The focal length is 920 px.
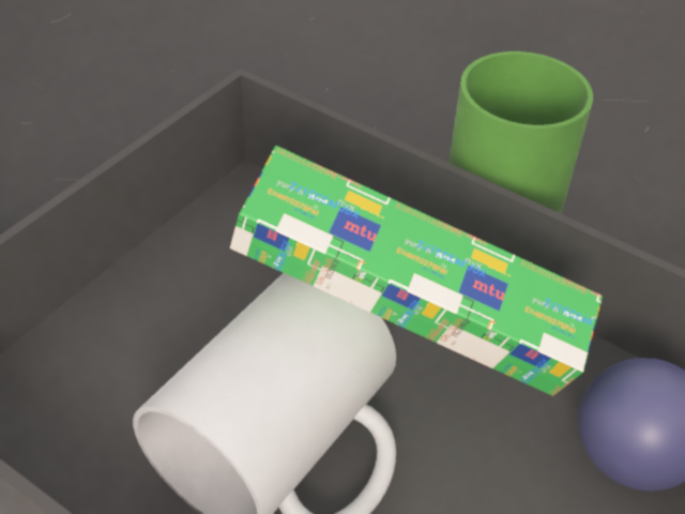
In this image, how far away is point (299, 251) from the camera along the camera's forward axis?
0.442 meters

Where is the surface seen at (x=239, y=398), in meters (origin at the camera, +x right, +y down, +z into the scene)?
(-0.047, 0.064, 0.419)

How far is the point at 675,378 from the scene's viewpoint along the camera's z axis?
17.88 inches

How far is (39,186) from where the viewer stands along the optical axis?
2.098 ft

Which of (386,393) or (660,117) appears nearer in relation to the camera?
(386,393)

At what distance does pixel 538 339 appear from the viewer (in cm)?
44.0

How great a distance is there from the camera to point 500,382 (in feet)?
1.738

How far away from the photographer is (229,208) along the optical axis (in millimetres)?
626

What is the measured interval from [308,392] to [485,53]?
1.434ft

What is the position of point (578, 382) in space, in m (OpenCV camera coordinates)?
(0.136, 0.072, 0.532)

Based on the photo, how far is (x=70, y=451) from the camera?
0.488 m

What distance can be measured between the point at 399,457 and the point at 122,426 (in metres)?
0.151

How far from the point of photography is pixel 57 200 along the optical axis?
51.9 cm

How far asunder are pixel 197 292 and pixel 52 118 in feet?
0.716

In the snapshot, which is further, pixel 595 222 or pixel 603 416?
pixel 595 222

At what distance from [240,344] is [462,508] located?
0.144 metres

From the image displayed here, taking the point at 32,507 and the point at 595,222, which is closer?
the point at 32,507
